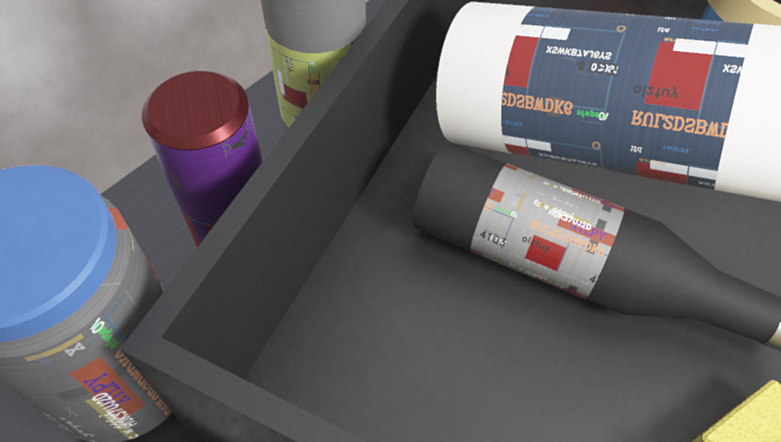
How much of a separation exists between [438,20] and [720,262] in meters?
0.252

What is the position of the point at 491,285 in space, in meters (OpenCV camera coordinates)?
(0.064, 0.042, 0.425)

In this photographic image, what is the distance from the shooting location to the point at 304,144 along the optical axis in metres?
0.337

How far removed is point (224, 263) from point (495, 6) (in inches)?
8.60

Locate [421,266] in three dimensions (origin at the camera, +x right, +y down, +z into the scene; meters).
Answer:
(0.020, 0.030, 0.432)

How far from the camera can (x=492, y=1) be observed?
1.897 feet

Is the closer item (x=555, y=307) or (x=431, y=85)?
(x=555, y=307)

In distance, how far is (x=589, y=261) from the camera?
37.8cm

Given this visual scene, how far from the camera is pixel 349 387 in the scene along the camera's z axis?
387mm

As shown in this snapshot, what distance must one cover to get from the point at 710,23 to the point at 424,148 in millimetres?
207

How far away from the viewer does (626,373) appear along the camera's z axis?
0.394 m

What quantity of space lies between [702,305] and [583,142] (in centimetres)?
11.6

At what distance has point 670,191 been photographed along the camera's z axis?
1.537 feet

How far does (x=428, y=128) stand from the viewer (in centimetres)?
49.7

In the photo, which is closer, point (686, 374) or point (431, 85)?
point (686, 374)

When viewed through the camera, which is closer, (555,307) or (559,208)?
(559,208)

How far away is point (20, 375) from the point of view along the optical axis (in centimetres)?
27.6

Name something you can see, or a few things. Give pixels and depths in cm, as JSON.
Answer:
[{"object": "bottle", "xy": [585, 245], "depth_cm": 37.8}]
